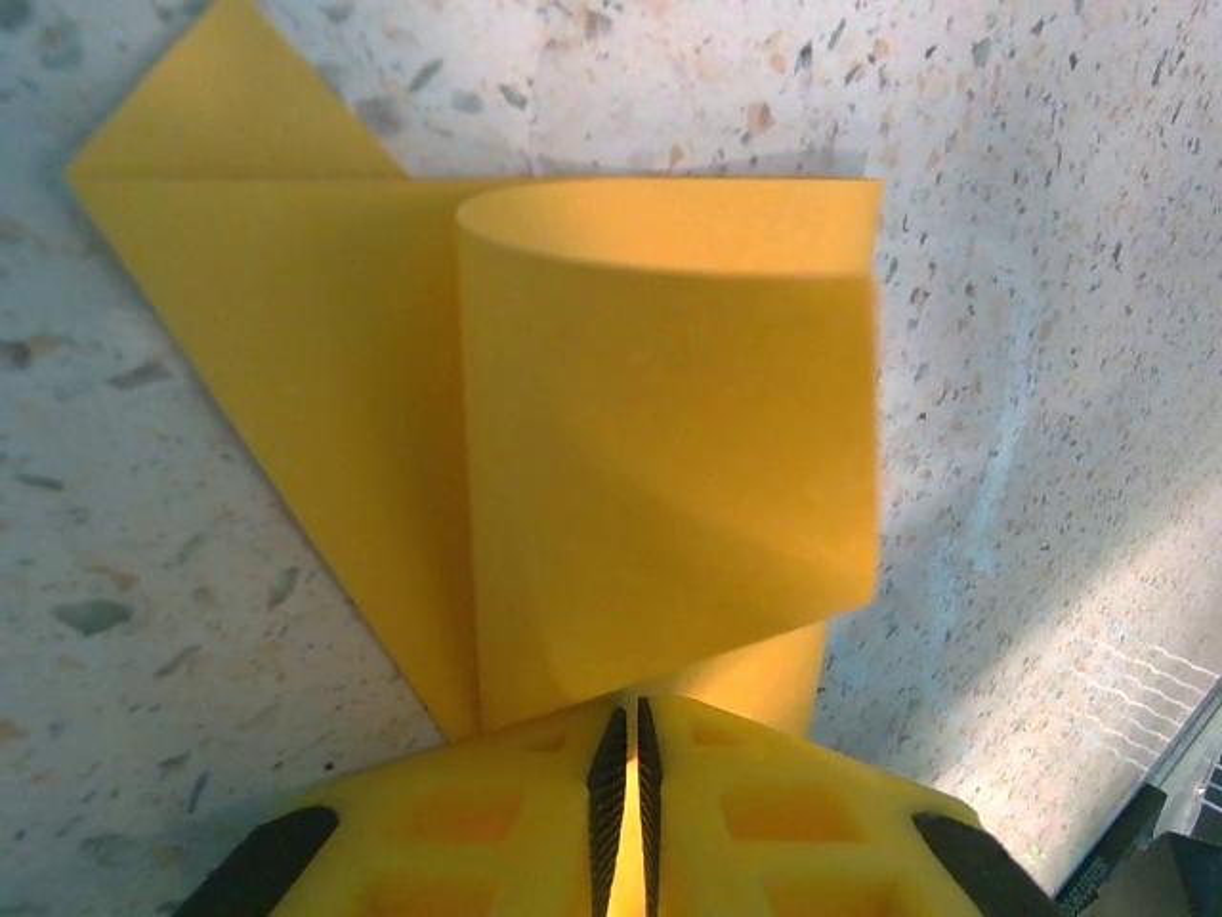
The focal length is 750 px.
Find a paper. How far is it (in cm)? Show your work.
Location: (638, 354)
Endpoints: (273, 483), (717, 182)
Span in pixels = √((717 − 273)² + (483 − 182)²) = 536 px
Physical span ≈ 4.9 cm
Distance = focal length × physical span ÷ span in pixels = 750 × 4.9 ÷ 536 = 6.9 cm
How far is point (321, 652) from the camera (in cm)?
6.4
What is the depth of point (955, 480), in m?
0.133
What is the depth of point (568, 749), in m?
0.074
